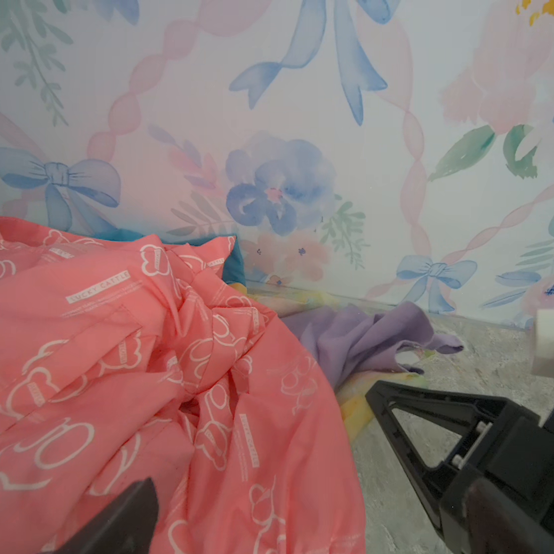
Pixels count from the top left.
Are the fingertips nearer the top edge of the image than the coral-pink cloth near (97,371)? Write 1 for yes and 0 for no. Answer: 0.
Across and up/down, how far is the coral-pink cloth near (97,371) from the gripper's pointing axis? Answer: Left 15.2 cm, then down 6.0 cm.
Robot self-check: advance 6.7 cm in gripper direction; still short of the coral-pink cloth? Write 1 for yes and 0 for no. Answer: 1
